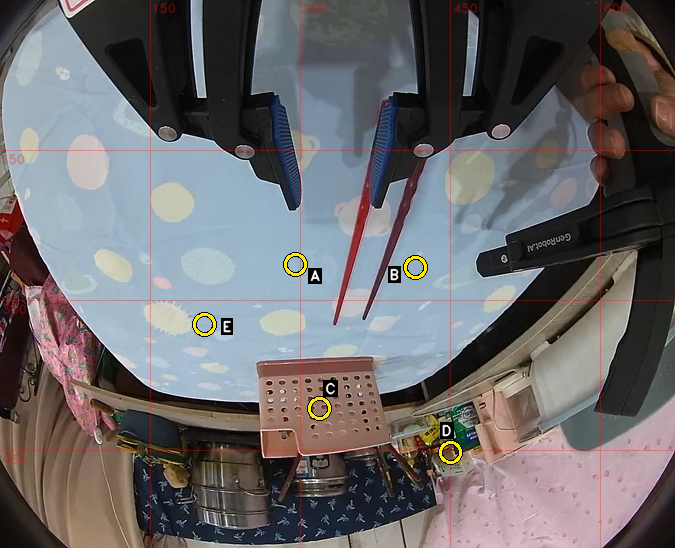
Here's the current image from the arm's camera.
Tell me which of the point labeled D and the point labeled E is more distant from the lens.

point labeled D

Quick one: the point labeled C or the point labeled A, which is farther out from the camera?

point labeled C

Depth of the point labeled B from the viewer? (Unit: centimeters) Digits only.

25.2

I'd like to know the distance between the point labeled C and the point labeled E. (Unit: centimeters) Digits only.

19.2

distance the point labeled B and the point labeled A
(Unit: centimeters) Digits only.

11.7

